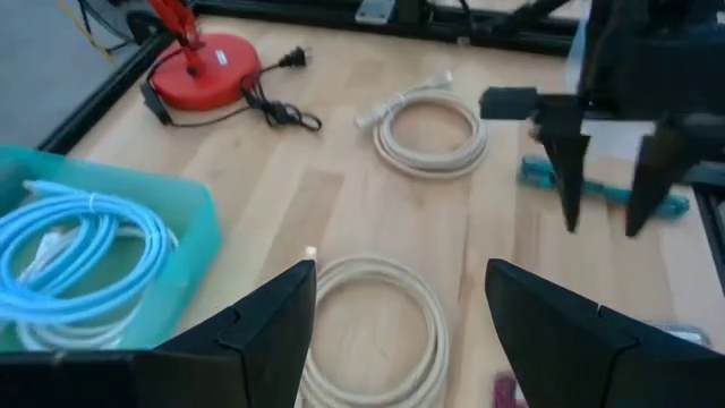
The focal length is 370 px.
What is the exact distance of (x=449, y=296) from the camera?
33.7 cm

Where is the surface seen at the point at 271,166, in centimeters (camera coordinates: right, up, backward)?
(-11.1, 5.0, -43.4)

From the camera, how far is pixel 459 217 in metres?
0.386

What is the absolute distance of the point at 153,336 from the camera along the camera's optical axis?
0.298m

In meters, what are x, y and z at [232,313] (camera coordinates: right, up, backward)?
(-0.026, -0.021, -0.072)

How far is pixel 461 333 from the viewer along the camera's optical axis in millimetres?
319

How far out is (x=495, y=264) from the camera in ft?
0.339

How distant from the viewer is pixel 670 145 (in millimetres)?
225

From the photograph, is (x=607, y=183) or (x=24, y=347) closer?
(x=24, y=347)

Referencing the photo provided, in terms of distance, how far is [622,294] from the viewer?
333 mm

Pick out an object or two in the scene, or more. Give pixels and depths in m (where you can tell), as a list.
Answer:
- teal bin (170, 255)
- cream coil (380, 329): 0.323 m
- teal cable (600, 187)

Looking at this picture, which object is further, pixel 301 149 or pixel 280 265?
pixel 301 149

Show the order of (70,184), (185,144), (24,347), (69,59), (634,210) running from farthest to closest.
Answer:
(69,59)
(185,144)
(70,184)
(24,347)
(634,210)

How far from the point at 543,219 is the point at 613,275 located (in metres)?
0.081

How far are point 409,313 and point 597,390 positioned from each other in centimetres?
27.5

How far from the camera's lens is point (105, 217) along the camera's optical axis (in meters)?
0.358

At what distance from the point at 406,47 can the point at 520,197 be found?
307 mm

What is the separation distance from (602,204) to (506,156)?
0.111m
